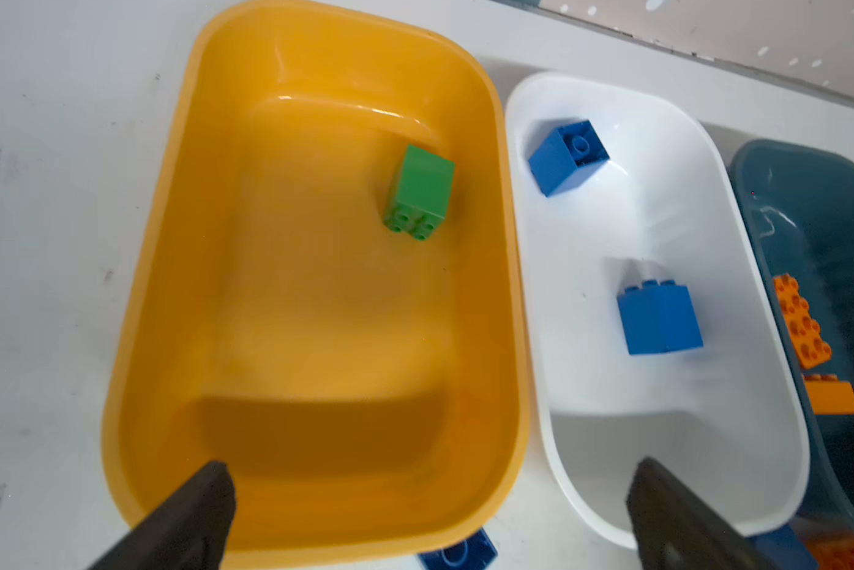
Which has the shorter real-world length, the yellow tub at (322,359) or the green lego at (416,208)? the green lego
The green lego at (416,208) won't move. To reach it, does the white tub at (702,410) go up or down in the image? up
Take the blue brick at (567,157) as the reference point: in the frame, is the yellow tub at (322,359) up or down from it? down
With the gripper camera fixed, should the blue brick at (567,157) be shifted right or left to centre it horizontally? left
Horizontally, relative to the green lego at (416,208), is the blue brick at (567,157) left or right in the picture? right
